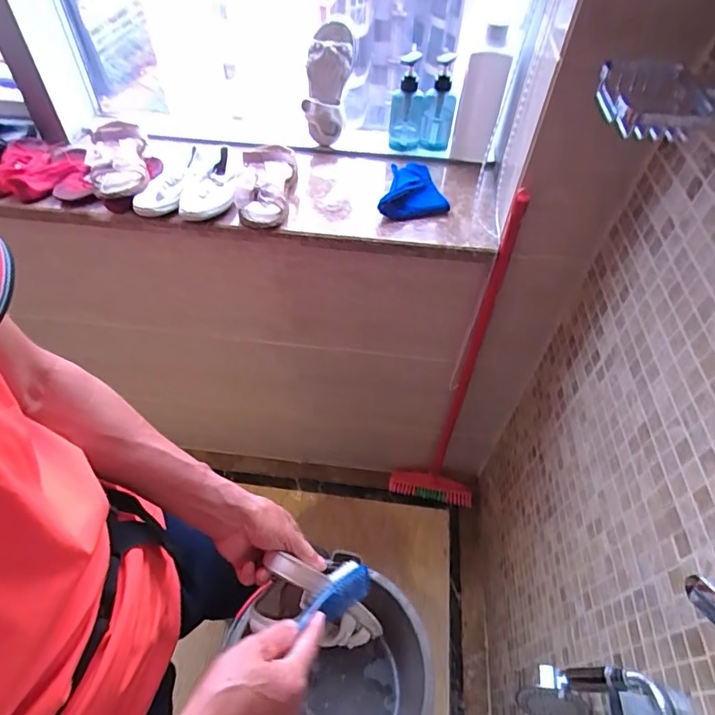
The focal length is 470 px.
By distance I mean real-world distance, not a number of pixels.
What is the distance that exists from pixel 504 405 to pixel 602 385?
426 millimetres

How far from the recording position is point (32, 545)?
0.270m

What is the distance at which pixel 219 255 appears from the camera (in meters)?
0.816

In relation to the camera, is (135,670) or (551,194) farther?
(551,194)

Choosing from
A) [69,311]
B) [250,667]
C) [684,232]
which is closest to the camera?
[250,667]

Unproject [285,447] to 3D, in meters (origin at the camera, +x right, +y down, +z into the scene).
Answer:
(-0.215, 0.269, 1.388)

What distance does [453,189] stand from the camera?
2.806 ft

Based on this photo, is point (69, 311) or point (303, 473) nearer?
point (69, 311)

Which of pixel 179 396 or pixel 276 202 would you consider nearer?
pixel 276 202

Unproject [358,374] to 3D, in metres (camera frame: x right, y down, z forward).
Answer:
(0.003, 0.040, 1.089)

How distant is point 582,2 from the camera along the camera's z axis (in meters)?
0.482

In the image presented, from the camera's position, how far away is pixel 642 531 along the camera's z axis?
0.560m

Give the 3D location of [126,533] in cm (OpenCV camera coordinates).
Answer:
(-21.5, 16.4, 43.3)

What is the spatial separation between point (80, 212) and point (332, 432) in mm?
797

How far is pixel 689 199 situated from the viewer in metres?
0.520

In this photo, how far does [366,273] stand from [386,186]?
0.186 m

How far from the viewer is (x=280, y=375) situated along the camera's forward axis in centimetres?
115.5

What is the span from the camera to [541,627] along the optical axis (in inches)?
31.66

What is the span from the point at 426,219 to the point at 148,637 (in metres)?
0.686

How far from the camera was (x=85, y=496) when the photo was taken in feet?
1.143

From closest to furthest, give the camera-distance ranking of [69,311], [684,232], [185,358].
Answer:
[684,232]
[69,311]
[185,358]

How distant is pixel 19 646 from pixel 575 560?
70.7 centimetres

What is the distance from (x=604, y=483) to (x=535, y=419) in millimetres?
315
